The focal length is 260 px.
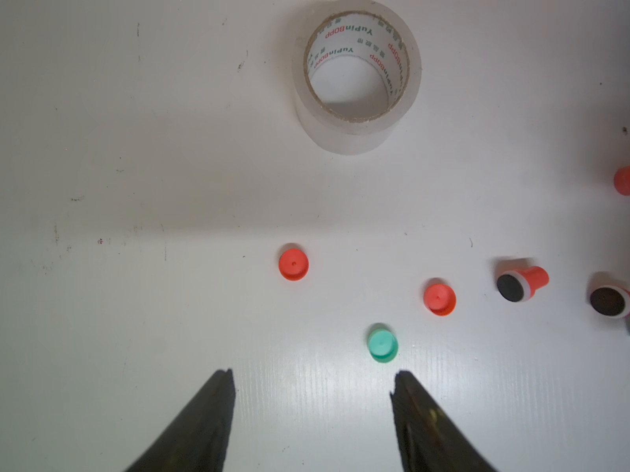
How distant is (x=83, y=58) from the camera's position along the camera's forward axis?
23.6 cm

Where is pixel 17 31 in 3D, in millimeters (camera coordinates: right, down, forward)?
(-268, -173, 235)

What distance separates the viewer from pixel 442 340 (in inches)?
9.41

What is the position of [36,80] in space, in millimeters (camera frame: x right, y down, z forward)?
(-250, -131, 235)

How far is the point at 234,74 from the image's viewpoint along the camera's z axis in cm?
23.9

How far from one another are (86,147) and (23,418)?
8.97 inches

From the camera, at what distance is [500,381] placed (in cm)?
24.0

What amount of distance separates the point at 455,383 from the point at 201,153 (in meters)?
0.30

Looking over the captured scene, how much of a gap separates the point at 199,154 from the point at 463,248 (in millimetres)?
252

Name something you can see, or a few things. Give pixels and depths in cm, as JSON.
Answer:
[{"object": "green cap", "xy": [382, 347], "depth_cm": 23.5}]

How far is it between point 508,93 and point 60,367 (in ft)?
1.53

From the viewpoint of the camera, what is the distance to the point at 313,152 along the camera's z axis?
0.786ft

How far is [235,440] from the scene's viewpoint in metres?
0.23

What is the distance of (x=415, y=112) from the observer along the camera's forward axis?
243 millimetres

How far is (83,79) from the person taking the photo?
0.773 ft
